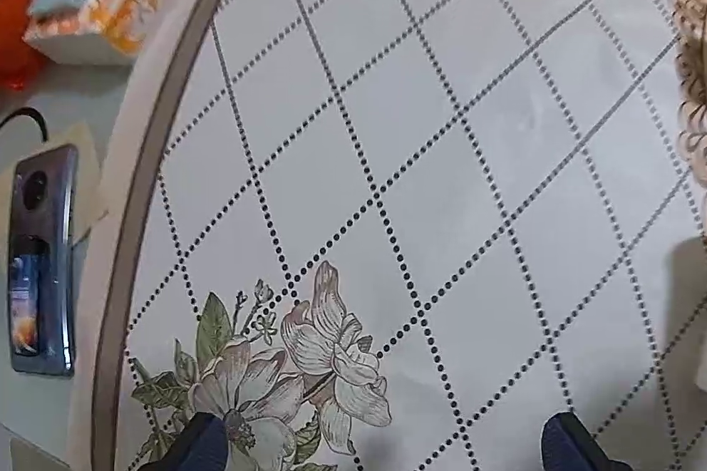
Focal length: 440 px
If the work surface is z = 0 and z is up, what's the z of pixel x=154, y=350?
approximately 0.0 centimetres
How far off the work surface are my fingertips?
approximately 9.0 centimetres
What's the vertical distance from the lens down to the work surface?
approximately 22.1 centimetres
